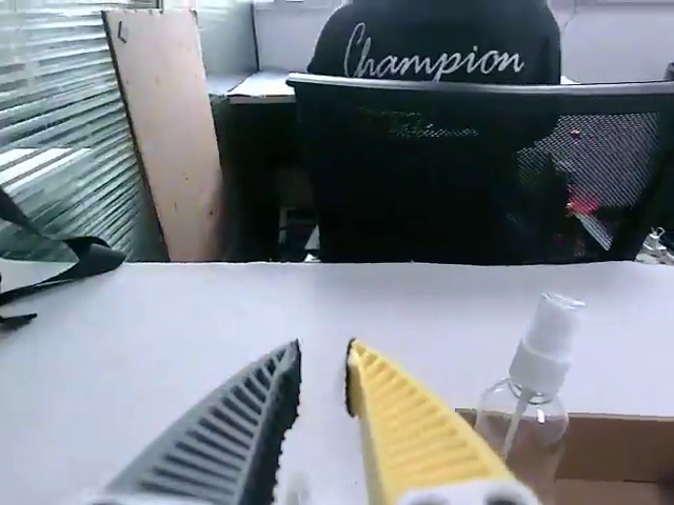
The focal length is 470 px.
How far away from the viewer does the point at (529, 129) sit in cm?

51

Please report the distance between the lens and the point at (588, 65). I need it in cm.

187

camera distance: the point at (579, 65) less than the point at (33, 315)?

No

